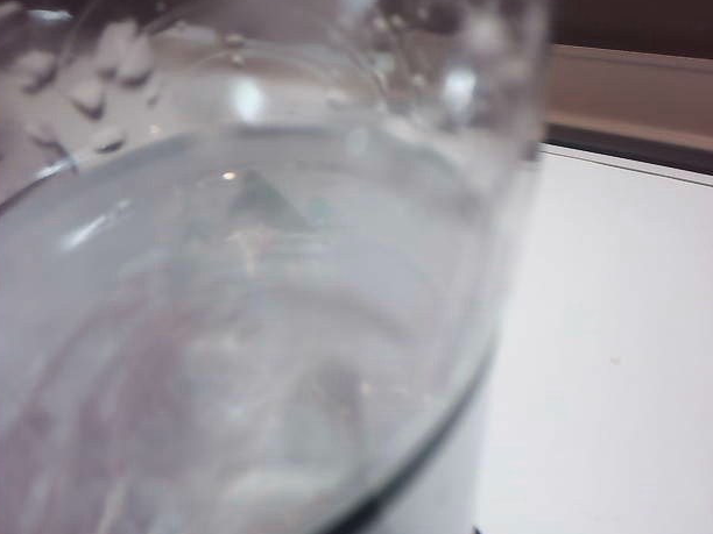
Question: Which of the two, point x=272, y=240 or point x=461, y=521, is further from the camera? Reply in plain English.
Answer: The farther one is point x=272, y=240.

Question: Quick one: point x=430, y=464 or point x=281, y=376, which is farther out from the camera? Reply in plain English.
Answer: It would be point x=281, y=376.

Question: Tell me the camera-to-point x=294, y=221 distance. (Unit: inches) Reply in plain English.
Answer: Close to 13.0 in.

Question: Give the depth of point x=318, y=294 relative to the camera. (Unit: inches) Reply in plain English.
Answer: The camera is 10.5 in from point x=318, y=294.

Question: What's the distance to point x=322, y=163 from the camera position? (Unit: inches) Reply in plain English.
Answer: I'd estimate 15.9 in.

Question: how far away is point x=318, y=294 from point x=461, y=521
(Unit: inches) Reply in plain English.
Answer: About 7.5 in, straight-line.

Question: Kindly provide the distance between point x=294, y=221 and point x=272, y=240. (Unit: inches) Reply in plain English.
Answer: I'd say 1.0 in.

